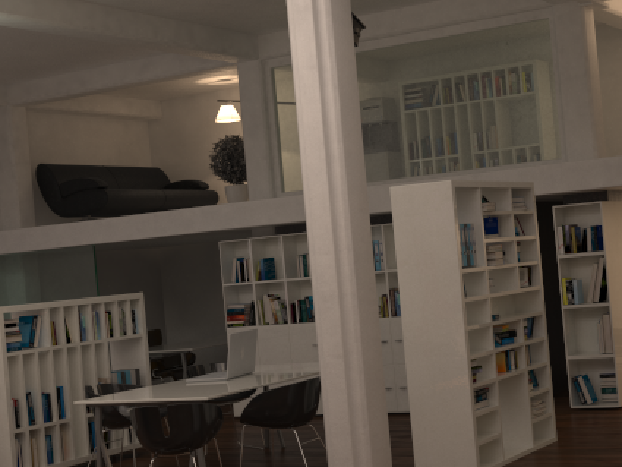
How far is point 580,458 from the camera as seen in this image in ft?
39.7

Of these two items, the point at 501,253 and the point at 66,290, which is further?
the point at 66,290

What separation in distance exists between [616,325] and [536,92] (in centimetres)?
316

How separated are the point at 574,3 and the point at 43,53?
24.2 feet

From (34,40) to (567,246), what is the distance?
24.5 ft

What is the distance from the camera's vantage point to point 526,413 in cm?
1287

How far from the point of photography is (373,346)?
1056 centimetres

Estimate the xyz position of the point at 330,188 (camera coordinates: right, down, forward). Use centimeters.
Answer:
(15, -36, 1040)

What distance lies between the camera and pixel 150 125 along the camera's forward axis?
2434 centimetres

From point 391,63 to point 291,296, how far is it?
135 inches

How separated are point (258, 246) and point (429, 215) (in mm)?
6513

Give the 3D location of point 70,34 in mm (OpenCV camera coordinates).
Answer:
(-2811, -2334, 15384)

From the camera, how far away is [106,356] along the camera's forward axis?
14.9 meters

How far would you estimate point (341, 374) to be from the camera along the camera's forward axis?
1037 centimetres

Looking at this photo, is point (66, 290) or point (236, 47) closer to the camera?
point (236, 47)

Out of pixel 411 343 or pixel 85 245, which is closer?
pixel 411 343

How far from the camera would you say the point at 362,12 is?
1726 centimetres

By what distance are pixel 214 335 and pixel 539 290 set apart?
11179mm

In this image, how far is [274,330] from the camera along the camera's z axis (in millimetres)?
17756

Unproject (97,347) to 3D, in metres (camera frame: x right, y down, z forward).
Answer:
(-2.44, 1.31, 14.93)

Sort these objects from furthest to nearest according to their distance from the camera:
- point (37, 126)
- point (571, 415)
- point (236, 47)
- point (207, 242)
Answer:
point (207, 242), point (37, 126), point (236, 47), point (571, 415)

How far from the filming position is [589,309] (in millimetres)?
15796

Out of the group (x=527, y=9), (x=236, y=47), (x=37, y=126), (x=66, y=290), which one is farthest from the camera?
(x=37, y=126)
